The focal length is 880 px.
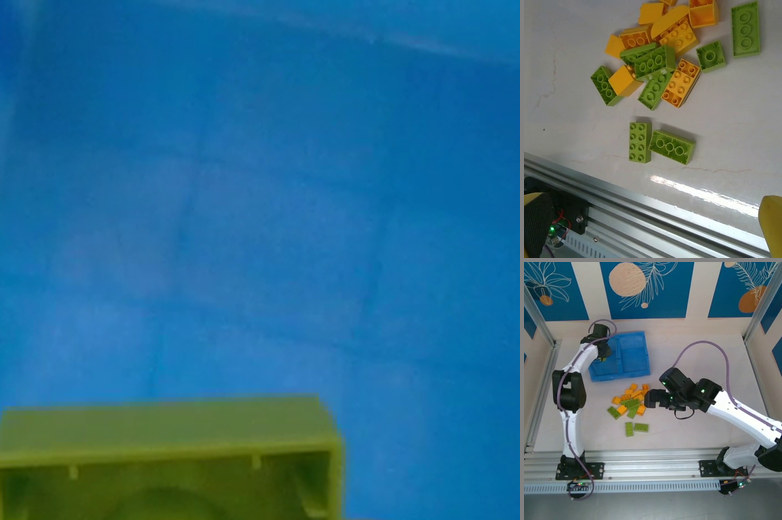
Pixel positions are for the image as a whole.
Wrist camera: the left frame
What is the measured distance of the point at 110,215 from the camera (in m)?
0.184

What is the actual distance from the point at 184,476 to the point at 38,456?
0.014 metres

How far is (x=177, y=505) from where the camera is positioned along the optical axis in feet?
0.260

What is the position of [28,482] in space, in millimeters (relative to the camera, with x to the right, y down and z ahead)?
(-21, 20, 79)

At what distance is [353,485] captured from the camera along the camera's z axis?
7.17 inches

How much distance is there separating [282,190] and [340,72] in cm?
2.9

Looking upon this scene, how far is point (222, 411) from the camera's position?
0.276 ft

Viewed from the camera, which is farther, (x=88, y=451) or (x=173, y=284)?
(x=173, y=284)

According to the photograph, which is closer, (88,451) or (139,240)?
(88,451)

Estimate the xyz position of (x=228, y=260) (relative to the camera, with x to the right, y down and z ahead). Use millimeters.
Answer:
(-7, 0, 185)

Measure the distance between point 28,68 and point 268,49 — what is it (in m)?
0.052

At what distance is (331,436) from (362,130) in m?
0.121

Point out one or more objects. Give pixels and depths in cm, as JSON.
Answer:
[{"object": "blue tray floor", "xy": [337, 224], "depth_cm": 18.8}, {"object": "lime green lego", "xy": [164, 481], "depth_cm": 8.1}]

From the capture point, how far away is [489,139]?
7.60 inches

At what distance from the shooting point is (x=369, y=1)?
0.177 metres

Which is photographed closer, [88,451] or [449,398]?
[88,451]

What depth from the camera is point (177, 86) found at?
0.188m

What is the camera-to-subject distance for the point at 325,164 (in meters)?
0.189
